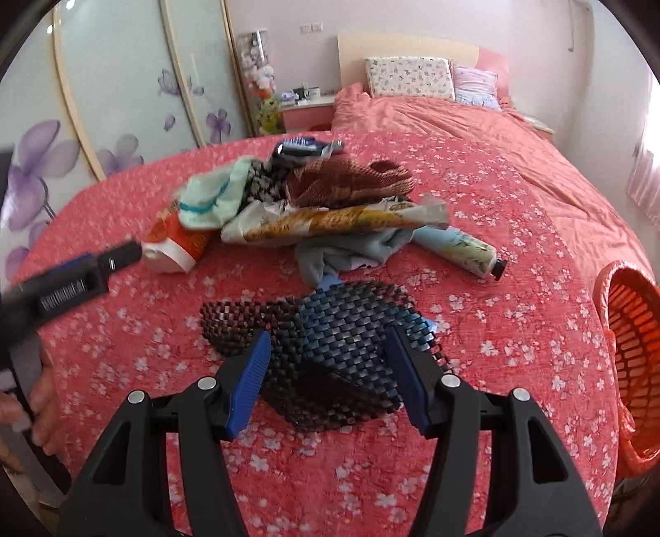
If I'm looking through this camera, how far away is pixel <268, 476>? 3.7in.
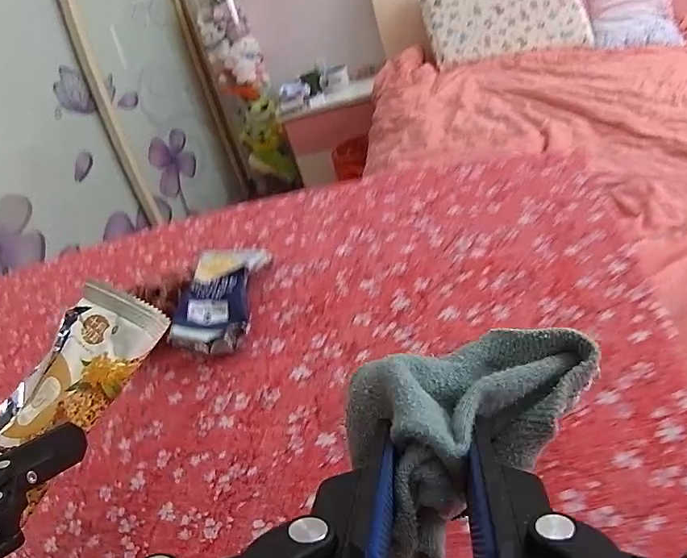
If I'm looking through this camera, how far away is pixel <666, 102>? 43.2in.
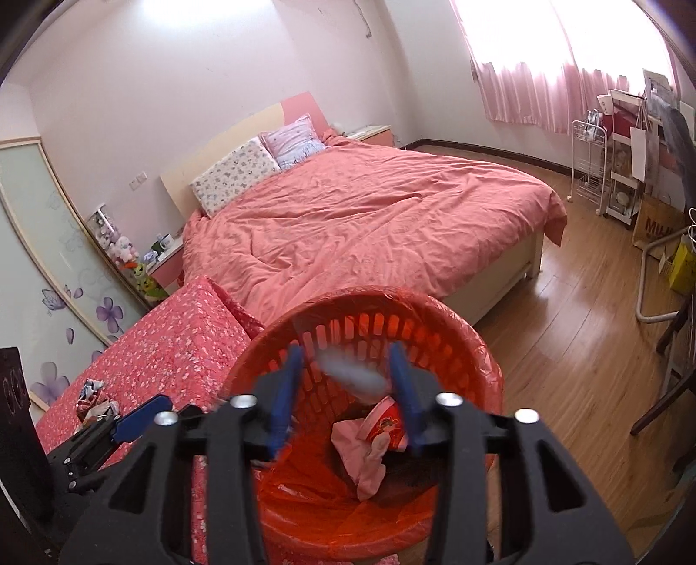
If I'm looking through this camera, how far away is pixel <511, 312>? 35.9in.
